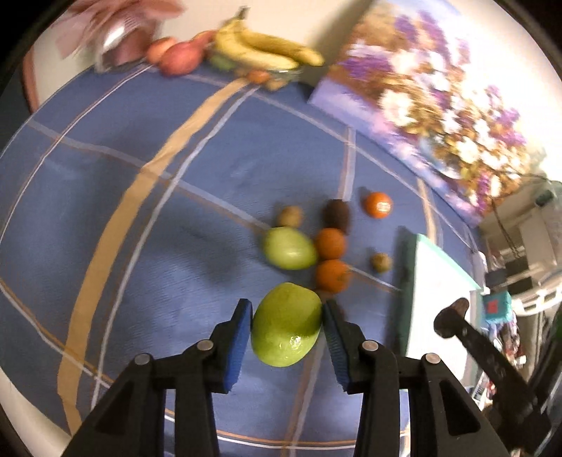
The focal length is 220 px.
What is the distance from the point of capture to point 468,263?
0.40 m

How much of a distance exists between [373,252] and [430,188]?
1.039 feet

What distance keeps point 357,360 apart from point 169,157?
9.99 inches

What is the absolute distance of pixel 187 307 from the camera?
168 millimetres

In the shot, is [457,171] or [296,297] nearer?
[296,297]

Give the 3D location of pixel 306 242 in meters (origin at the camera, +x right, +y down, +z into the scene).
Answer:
(0.021, -0.004, 0.202)

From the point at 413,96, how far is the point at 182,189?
1.397 ft

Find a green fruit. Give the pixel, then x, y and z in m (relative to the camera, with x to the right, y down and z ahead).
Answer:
(286, 325), at (0.001, 0.040, 0.105)

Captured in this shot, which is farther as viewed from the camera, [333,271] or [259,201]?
[259,201]

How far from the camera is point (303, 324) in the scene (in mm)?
107

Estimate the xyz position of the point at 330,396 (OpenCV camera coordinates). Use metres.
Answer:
(0.049, 0.157, 0.184)

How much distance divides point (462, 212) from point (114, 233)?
72.0 centimetres

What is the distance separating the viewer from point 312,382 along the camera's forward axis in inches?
7.21

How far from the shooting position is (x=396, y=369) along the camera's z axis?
6.0 cm

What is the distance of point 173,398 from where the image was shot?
132 mm

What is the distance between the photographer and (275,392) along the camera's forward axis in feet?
0.55

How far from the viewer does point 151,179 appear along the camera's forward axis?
19.0 cm

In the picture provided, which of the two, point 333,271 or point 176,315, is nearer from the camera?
point 176,315
